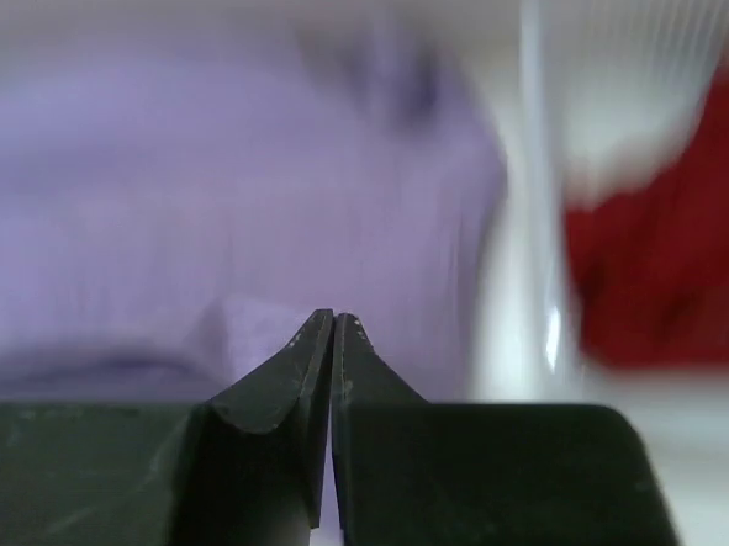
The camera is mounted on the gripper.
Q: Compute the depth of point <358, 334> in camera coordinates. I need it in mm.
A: 124 mm
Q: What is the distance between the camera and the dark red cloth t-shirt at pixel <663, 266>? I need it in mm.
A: 352 mm
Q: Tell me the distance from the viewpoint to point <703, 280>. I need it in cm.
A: 33.8 cm
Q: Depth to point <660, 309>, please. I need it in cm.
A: 34.1 cm
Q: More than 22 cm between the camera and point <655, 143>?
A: Yep
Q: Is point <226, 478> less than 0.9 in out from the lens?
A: Nope
